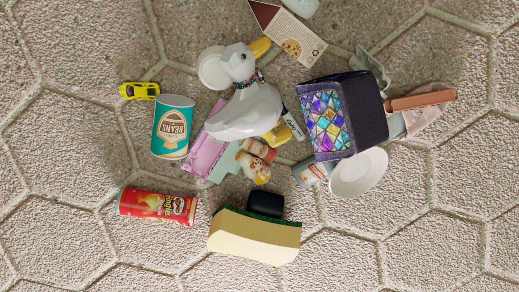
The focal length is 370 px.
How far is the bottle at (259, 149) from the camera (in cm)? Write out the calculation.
Opposite edges: (239, 140), (275, 158)
True span across the view ≈ 11.0 cm
Span in the image = sqrt((275 - 239)^2 + (158 - 140)^2) = 40 px
Depth = focal length * true span / span in the image = 370 * 11.0 / 40 = 101.8 cm
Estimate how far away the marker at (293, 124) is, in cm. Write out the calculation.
Opposite edges: (282, 103), (305, 138)
True span across the view ≈ 11.2 cm
Span in the image = sqrt((305 - 282)^2 + (138 - 103)^2) = 42 px
Depth = focal length * true span / span in the image = 370 * 11.2 / 42 = 98.7 cm
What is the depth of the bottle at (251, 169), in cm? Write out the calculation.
Opposite edges: (236, 155), (269, 179)
True span across the view ≈ 11.3 cm
Span in the image = sqrt((269 - 236)^2 + (179 - 155)^2) = 41 px
Depth = focal length * true span / span in the image = 370 * 11.3 / 41 = 102.0 cm
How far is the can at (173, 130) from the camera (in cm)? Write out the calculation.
Opposite edges: (175, 94), (167, 159)
True span across the view ≈ 17.0 cm
Span in the image = sqrt((175 - 167)^2 + (159 - 94)^2) = 65 px
Depth = focal length * true span / span in the image = 370 * 17.0 / 65 = 96.8 cm
